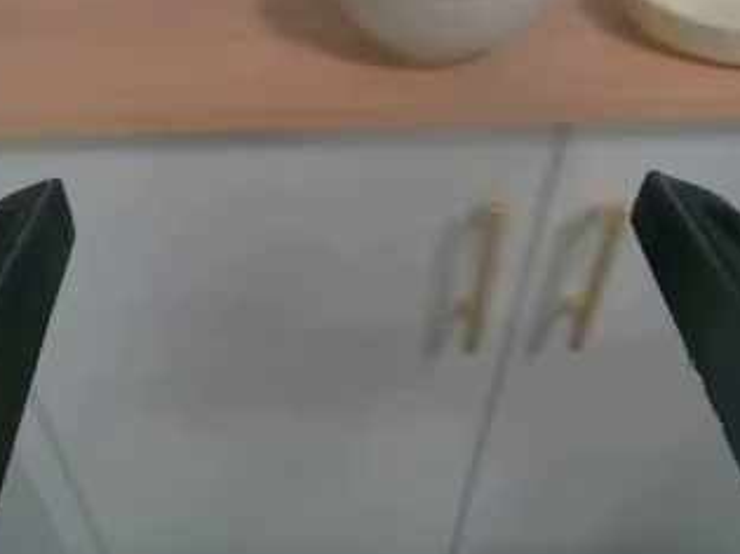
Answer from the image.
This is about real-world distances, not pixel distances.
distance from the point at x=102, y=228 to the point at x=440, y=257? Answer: about 21.0 cm
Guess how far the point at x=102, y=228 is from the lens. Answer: about 44.6 cm
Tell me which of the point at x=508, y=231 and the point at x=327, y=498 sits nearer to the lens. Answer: the point at x=508, y=231
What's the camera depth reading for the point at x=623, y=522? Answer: about 83.7 cm
